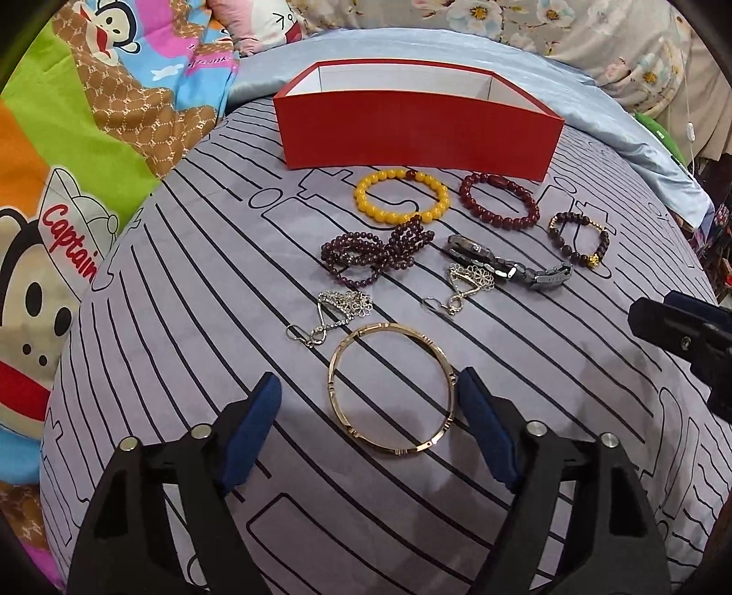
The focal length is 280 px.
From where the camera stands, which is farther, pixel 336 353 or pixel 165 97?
pixel 165 97

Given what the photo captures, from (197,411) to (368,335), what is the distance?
94 mm

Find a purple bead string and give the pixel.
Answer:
(377,249)

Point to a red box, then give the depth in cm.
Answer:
[416,121], 17.3 cm

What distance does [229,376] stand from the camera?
0.122 metres

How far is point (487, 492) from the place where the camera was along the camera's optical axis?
0.089m

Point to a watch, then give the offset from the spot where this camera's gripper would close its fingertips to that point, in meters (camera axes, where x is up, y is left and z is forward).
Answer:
[508, 268], offset (0.051, -0.080, 0.012)

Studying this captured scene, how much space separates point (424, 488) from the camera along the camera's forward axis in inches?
3.69

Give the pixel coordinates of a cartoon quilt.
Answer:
(68, 160)

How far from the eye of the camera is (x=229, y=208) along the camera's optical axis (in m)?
0.187

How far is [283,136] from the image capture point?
0.606 feet

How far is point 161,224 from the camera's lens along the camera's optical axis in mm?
184

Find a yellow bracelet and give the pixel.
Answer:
(401,195)

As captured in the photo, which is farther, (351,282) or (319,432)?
(351,282)

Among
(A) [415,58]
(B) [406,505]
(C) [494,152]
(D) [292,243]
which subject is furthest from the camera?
(A) [415,58]

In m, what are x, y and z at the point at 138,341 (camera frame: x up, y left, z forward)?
(-0.027, 0.139, 0.129)

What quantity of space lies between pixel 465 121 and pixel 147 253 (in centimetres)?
25.9

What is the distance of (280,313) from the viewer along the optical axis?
5.52 inches

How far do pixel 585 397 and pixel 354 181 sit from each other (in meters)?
0.208

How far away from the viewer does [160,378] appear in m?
0.119

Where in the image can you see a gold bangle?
(391,388)

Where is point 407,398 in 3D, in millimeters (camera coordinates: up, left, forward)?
(-44, -18, 117)

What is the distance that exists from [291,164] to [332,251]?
11.0 cm
